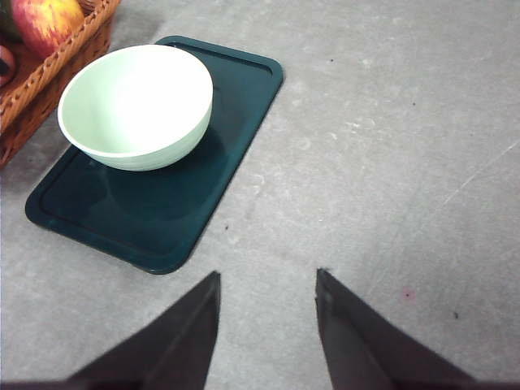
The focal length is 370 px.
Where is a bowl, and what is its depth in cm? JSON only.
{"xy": [134, 110], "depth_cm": 35.8}
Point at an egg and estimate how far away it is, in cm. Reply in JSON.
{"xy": [8, 64], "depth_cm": 40.4}
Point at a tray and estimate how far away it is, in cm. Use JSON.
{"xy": [145, 218], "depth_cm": 32.9}
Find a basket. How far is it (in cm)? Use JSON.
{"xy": [29, 97], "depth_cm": 33.2}
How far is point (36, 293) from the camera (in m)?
0.302
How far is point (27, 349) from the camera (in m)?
0.280
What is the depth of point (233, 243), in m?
0.319
